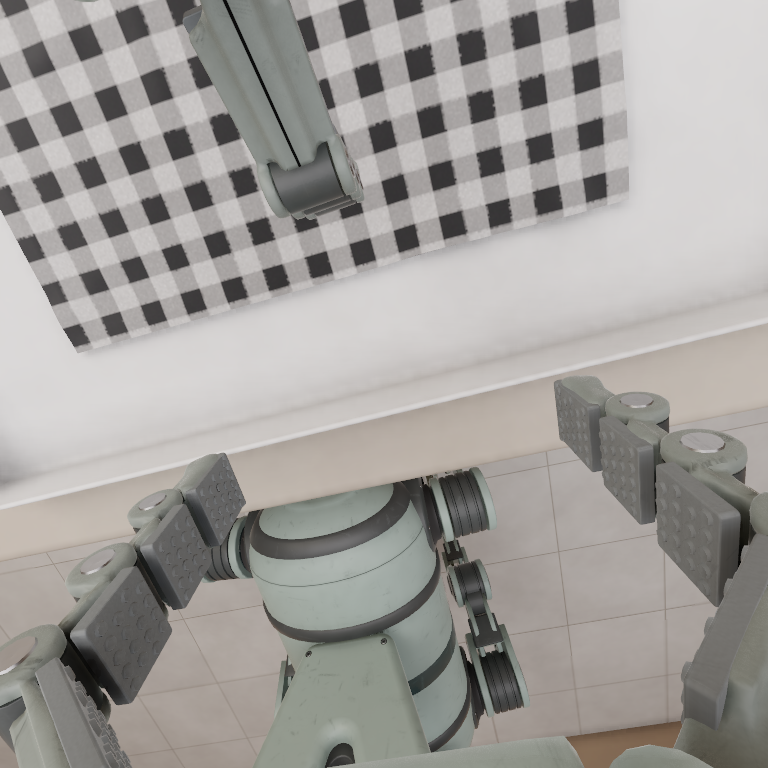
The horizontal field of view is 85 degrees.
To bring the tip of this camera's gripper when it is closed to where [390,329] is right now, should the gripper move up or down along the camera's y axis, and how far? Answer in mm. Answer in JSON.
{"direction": "up", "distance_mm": 57}

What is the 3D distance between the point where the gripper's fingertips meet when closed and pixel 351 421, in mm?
100

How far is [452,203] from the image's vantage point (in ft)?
0.794

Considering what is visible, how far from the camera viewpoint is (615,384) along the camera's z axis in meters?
0.289

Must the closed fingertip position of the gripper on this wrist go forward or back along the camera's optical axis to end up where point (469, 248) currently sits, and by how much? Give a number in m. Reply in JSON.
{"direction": "forward", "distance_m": 0.107}

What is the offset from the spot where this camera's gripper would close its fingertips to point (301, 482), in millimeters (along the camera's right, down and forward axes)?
(-66, 54, 171)

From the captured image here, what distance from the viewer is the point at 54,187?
243 mm

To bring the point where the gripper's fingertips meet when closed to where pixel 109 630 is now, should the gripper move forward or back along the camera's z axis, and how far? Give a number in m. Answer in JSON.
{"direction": "back", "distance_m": 0.060}

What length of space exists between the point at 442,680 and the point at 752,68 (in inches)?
28.27

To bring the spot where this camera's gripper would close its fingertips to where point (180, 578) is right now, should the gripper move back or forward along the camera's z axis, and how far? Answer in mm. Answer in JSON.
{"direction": "back", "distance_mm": 36}

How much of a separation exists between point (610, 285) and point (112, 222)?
12.14 inches

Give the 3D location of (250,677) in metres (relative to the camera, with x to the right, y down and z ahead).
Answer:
(-0.459, 1.009, 1.427)

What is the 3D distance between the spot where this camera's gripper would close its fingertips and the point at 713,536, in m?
0.093

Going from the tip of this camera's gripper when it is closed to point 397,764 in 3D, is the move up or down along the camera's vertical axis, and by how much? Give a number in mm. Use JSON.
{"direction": "down", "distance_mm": 16}

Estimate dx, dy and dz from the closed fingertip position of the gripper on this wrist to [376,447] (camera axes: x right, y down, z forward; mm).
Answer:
(-8, 26, 160)

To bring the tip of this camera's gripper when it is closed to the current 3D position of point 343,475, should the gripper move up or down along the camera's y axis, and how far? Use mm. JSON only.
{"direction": "down", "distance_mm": 48}

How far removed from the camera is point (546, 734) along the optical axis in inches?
59.51

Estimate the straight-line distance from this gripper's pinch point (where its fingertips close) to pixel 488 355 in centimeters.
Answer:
15.1

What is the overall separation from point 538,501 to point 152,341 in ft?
3.708

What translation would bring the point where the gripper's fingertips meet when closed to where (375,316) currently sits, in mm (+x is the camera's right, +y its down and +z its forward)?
(-8, -65, 122)
